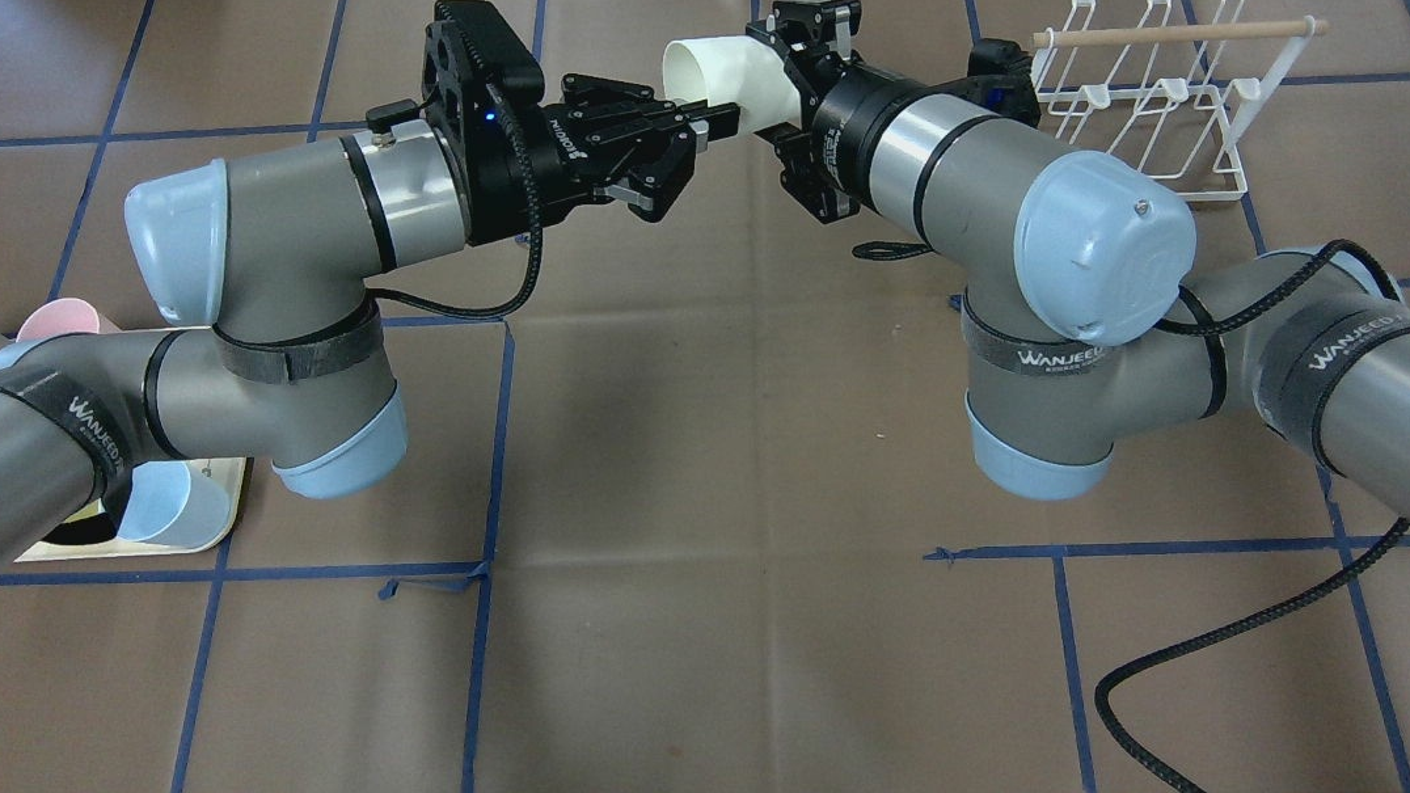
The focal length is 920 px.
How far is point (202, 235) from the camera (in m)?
0.430
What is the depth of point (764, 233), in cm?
91.6
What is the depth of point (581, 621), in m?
0.774
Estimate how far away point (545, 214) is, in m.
0.517
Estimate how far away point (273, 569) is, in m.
0.805
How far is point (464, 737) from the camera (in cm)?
74.1
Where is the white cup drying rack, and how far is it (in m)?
(1220, 131), 0.926 m
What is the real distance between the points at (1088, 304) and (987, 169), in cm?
7.9
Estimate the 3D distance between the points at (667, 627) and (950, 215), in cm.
48.3
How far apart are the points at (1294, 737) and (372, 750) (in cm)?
73.0
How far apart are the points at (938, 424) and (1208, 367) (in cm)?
38.2
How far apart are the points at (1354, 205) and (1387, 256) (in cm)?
6.1
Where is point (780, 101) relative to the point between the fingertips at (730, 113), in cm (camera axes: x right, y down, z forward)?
3.2, -0.8, 0.3
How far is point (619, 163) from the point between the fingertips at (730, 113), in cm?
9.8
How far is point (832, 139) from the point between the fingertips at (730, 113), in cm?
10.2
